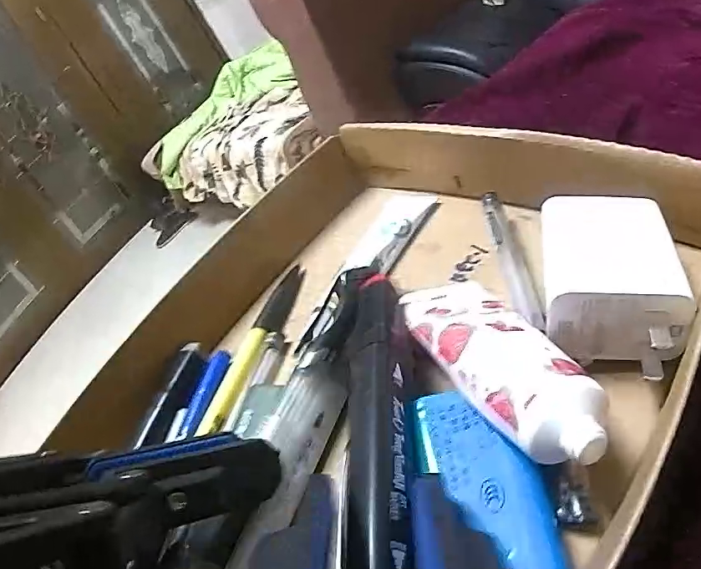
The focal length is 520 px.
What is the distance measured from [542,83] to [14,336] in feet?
9.87

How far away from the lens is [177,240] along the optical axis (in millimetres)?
2443

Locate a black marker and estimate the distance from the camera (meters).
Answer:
(373, 505), 0.113 meters

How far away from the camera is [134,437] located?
202 millimetres

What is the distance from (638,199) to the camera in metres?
0.17

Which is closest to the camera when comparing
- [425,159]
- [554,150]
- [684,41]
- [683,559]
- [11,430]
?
[683,559]

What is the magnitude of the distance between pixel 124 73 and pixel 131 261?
1147 mm

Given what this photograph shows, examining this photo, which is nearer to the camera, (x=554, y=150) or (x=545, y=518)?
(x=545, y=518)

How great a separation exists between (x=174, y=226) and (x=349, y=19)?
163.4cm

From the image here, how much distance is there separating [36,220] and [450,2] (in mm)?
2369

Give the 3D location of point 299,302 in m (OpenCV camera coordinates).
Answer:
(-0.024, 0.008, 0.243)

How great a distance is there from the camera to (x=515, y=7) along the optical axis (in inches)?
51.12

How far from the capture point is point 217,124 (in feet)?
6.66

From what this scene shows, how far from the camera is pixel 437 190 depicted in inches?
10.33

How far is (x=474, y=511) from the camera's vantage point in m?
0.12

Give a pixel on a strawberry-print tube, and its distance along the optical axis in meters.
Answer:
[502, 371], 0.128 meters

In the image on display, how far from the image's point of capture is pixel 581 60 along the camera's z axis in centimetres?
32.8

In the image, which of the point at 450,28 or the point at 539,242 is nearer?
the point at 539,242

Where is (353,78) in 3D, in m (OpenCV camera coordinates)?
(0.002, -0.547, 1.282)
